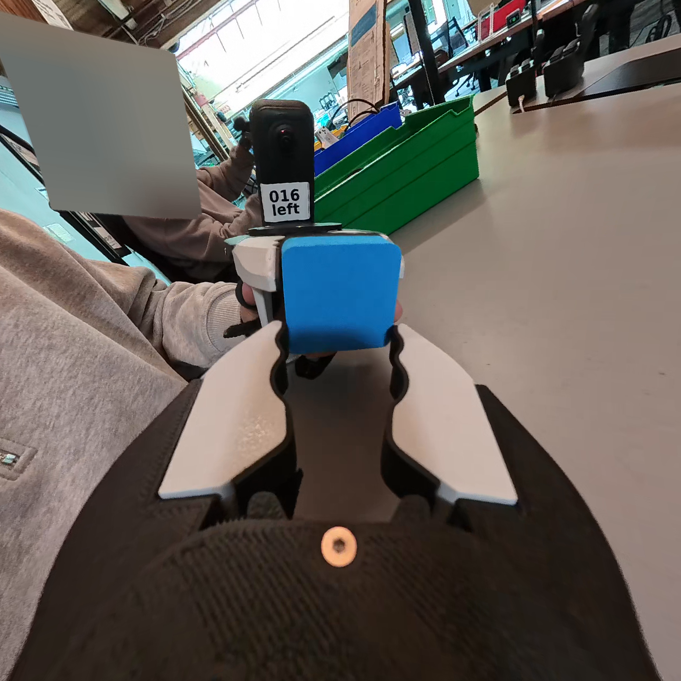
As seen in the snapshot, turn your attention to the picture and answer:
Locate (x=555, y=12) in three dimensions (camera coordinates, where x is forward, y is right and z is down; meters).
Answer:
(1.529, 1.104, -1.685)

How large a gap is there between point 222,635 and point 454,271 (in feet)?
1.050

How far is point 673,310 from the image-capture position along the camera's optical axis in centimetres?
17.1

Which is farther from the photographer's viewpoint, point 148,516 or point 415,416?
point 415,416

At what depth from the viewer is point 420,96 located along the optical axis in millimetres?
3624

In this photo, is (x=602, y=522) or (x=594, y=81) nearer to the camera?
(x=602, y=522)

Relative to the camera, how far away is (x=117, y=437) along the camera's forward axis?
0.762ft

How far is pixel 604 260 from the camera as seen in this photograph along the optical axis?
8.73 inches

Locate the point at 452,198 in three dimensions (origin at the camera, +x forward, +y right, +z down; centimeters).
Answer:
(44.2, 16.6, -21.2)

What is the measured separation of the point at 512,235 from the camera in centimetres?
30.2

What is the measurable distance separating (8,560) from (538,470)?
263mm

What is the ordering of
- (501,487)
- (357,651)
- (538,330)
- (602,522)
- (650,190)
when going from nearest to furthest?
(357,651) → (501,487) → (602,522) → (538,330) → (650,190)

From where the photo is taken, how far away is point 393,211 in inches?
17.22

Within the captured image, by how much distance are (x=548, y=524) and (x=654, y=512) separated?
0.364ft

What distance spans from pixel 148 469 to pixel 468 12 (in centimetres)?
690.1

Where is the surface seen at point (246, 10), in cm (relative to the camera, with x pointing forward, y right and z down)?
(481.8, -151.7, -533.9)

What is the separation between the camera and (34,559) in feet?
0.560

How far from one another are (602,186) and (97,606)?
0.421m

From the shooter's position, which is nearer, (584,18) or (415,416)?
(415,416)

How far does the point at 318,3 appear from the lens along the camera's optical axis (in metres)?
4.846

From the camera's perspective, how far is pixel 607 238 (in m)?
0.236

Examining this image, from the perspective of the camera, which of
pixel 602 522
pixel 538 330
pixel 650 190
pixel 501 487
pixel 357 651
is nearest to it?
pixel 357 651

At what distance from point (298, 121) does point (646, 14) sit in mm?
2542
